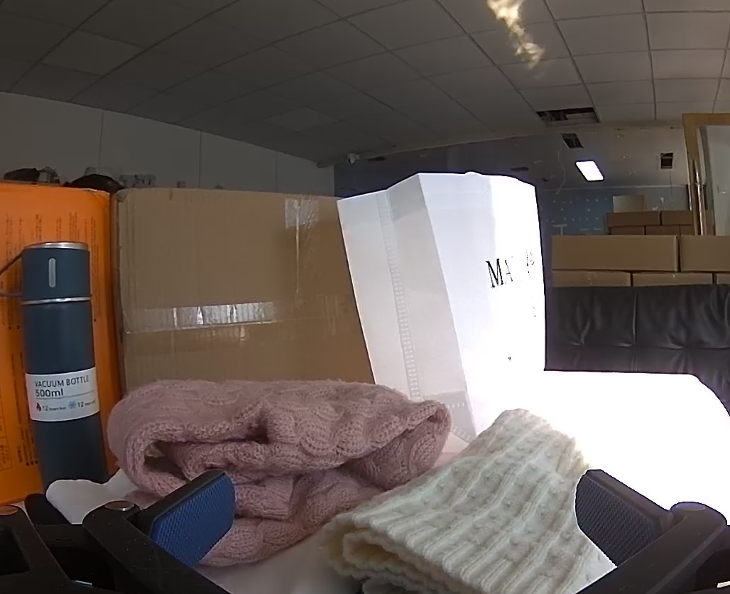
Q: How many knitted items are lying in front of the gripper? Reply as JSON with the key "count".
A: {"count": 2}
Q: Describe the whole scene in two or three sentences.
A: A pink knitted item and a cream knitted item lie on a surface between the two blue-padded gripper fingers. Behind them are a dark blue vacuum bottle, an orange box, a brown cardboard box and a white bag with black lettering. In the background there is black padded seating, with more cardboard boxes beyond it under a tiled ceiling.
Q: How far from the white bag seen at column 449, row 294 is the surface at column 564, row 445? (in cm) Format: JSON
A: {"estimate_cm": 19.9}
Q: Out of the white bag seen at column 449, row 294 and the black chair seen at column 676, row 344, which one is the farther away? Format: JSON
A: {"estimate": "black chair"}
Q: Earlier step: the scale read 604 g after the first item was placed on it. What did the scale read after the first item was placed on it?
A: 604 g
